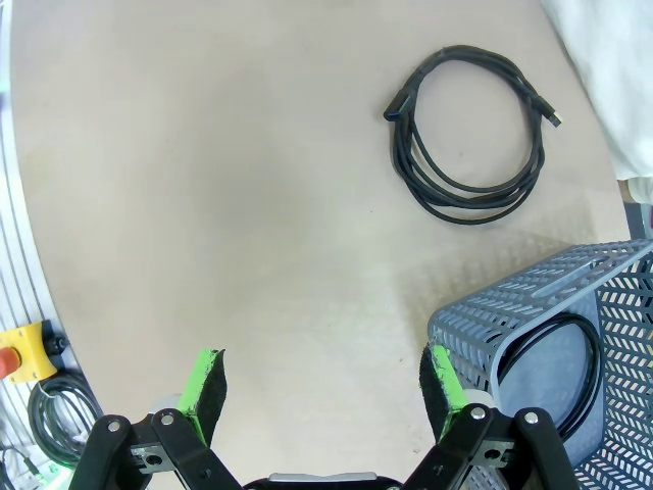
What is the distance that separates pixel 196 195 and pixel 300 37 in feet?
0.55

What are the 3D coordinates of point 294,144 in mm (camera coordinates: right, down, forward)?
(-26, -88, 291)

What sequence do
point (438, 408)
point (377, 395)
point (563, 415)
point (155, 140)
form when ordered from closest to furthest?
point (438, 408)
point (155, 140)
point (377, 395)
point (563, 415)

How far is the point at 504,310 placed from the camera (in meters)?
0.23

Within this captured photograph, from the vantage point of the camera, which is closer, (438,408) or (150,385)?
(438,408)

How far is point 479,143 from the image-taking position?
0.31 metres

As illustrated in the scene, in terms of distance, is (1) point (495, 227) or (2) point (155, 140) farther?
(1) point (495, 227)

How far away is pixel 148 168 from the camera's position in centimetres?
27.8

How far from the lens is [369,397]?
0.999 ft

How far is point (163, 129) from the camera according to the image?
0.28m

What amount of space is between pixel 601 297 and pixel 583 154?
0.16 metres

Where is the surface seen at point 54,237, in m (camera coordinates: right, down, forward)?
(-0.245, -0.014, 0.269)

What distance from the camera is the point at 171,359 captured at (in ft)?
0.94

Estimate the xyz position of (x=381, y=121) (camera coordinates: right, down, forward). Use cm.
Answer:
(4.6, -11.1, 29.8)

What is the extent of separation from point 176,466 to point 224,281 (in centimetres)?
22.3

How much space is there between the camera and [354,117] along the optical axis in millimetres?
295

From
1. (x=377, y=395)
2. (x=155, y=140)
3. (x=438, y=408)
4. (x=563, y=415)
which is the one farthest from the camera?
(x=563, y=415)

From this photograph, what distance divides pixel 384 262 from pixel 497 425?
0.22m

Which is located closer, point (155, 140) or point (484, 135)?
point (155, 140)

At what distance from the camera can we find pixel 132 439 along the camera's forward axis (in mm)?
80

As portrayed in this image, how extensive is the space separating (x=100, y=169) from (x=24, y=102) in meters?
0.14

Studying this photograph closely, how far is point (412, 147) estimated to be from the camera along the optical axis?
0.30 meters
